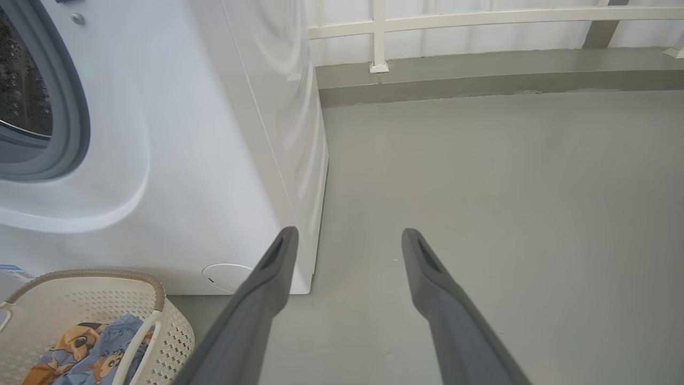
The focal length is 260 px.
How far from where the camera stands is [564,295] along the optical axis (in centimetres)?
40.9

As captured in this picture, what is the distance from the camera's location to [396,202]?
59.8 cm

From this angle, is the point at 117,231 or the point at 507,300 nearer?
the point at 117,231

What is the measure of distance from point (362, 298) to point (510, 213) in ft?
1.15

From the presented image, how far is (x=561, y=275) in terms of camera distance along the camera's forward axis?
0.43 metres

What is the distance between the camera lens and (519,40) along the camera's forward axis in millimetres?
996

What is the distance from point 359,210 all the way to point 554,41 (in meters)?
1.08

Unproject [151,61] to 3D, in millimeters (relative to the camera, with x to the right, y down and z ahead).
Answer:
(-131, -91, 181)

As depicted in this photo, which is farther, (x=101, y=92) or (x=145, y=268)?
(x=145, y=268)

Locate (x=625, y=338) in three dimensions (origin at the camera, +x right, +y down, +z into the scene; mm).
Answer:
(409, 211, 352)

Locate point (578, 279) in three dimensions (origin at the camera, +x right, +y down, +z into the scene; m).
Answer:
(0.395, 0.146, 0.423)

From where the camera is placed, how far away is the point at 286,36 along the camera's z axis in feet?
1.19

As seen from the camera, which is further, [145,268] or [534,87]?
[534,87]

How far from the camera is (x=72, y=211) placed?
0.34 m

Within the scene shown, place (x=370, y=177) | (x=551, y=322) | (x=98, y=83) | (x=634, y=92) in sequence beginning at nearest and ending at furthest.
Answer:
(x=98, y=83)
(x=551, y=322)
(x=370, y=177)
(x=634, y=92)

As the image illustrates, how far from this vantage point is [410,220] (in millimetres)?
557

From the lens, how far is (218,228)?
31.8cm

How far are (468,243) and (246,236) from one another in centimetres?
40.1

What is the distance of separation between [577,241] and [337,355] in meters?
0.47

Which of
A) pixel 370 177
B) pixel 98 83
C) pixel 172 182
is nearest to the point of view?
pixel 98 83

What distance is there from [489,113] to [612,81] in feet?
1.52

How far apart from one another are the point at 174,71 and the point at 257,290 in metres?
0.18

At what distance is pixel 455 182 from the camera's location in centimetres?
62.3
